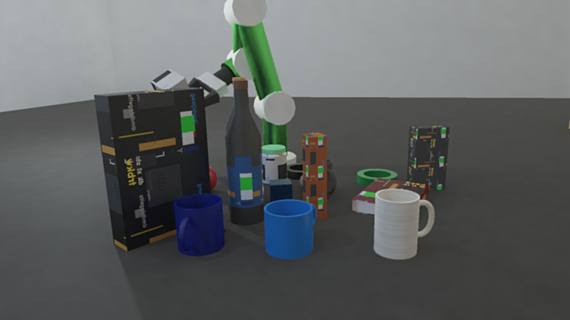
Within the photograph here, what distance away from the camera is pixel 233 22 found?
1.209 m

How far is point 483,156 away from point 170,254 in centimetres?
112.6

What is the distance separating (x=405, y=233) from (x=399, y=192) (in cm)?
8.6

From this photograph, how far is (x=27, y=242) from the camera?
0.811m

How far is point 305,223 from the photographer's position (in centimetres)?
71.4

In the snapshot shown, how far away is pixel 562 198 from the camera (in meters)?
0.985

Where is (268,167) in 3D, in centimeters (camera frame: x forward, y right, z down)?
(112.2, -4.6, 2.0)

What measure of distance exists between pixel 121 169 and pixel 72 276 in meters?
0.193

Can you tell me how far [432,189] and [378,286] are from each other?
1.684 ft

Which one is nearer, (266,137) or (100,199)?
(100,199)

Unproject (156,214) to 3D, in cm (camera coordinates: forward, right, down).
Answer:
(79.2, -24.9, 10.6)

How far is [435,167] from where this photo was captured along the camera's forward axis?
105.0 cm

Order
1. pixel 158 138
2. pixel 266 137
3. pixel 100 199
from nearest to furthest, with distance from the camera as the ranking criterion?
pixel 158 138 < pixel 100 199 < pixel 266 137

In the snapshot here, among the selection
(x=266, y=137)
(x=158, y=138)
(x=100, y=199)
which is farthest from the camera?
(x=266, y=137)

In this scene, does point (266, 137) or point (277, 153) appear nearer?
point (277, 153)

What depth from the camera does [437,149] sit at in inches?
40.91

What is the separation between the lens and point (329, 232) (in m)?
0.822

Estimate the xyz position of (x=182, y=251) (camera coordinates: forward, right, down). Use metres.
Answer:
(0.745, -0.187, 0.166)

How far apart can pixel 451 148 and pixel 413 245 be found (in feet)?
3.066

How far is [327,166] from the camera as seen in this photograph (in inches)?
39.35

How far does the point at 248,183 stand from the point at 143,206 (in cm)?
20.9

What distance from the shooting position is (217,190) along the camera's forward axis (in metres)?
1.109

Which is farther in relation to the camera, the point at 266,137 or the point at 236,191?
the point at 266,137
